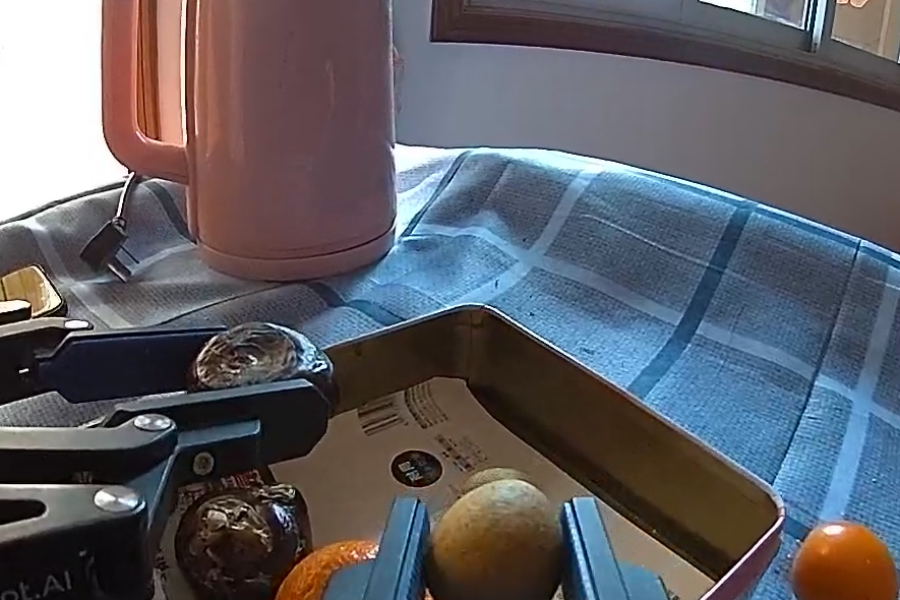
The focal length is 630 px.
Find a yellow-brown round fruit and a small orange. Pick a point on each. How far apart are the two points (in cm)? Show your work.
Yellow-brown round fruit: at (494, 554), depth: about 10.4 cm
Small orange: at (845, 575), depth: about 16.8 cm
Gap in the image plane: about 12.0 cm
Depth gap = 16.8 - 10.4 = 6.4 cm
Distance = sqrt(gap in the image plane^2 + depth gap^2) = sqrt(12.0^2 + 6.4^2) = 13.6 cm
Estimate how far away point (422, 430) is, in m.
0.251
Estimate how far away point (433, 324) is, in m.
0.244
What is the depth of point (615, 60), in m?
1.195
